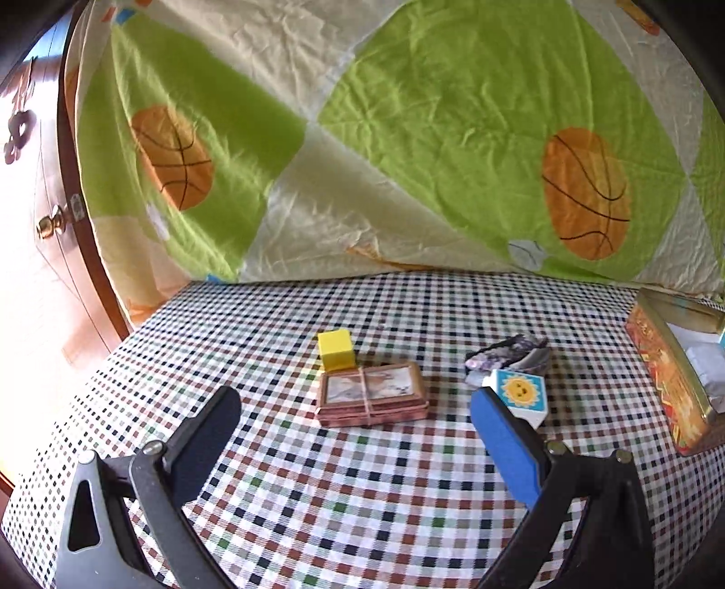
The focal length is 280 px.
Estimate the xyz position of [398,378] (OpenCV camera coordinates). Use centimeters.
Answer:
(3.1, 4.7, 18.6)

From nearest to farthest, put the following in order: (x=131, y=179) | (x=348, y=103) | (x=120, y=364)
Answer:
1. (x=348, y=103)
2. (x=120, y=364)
3. (x=131, y=179)

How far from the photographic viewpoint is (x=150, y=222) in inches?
12.86

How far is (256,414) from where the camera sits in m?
0.189

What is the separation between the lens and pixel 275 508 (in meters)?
0.127

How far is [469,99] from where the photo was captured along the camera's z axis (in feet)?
0.629

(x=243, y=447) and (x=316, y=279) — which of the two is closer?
(x=243, y=447)

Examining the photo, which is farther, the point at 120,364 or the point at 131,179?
the point at 131,179

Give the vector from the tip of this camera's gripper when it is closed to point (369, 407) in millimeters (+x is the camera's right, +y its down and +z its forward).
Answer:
(10, 27, 38)

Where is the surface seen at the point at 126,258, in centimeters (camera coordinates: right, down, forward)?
(-39.9, -9.0, 35.8)

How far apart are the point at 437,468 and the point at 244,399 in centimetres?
15.2

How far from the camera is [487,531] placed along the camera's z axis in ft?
0.331

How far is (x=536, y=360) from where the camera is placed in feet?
0.524

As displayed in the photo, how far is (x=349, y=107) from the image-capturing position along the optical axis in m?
0.223

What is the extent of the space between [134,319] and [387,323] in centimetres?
45.4

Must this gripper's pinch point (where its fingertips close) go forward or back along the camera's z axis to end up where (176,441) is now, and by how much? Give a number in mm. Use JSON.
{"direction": "back", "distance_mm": 65}

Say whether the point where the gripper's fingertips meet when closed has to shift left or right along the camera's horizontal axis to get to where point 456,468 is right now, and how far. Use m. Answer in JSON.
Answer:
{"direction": "right", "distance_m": 0.062}

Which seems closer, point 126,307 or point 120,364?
point 120,364

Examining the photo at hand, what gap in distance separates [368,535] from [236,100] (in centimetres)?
40.6

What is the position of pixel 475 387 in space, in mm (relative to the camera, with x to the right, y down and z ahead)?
(91, 58, 189)

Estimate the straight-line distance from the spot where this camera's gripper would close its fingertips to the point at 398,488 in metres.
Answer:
0.073

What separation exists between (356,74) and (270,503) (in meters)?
0.352

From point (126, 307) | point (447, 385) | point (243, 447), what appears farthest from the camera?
point (126, 307)

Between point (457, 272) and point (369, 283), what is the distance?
0.118 m

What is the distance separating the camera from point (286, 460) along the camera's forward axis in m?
0.156

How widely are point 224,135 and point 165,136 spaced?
0.097 metres

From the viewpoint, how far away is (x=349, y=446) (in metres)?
0.163
